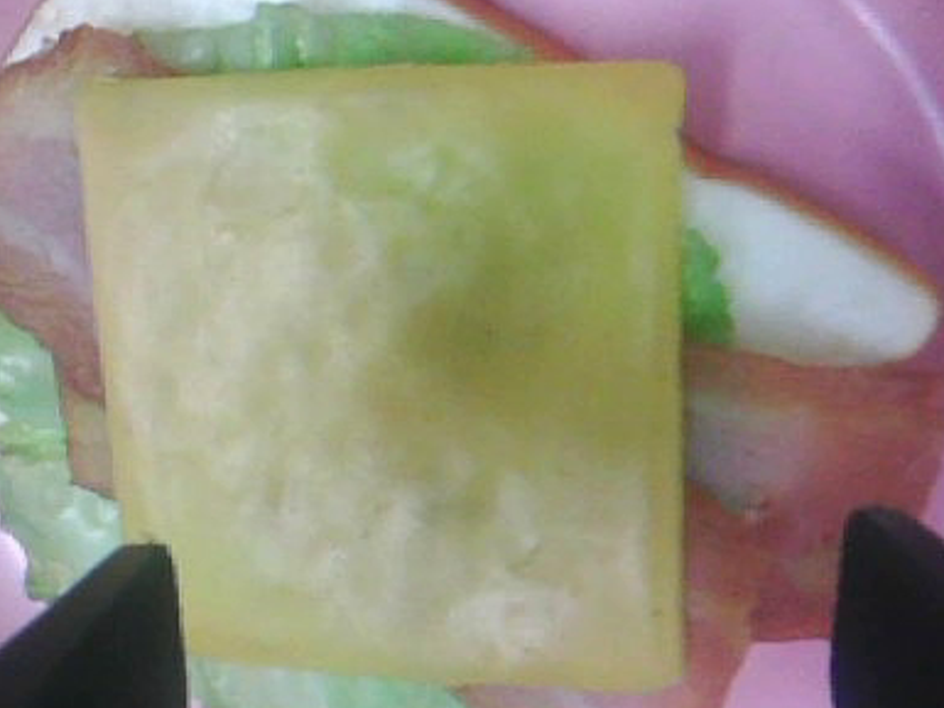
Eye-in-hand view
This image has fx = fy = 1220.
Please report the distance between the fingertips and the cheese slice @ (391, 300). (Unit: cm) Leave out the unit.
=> 5.6
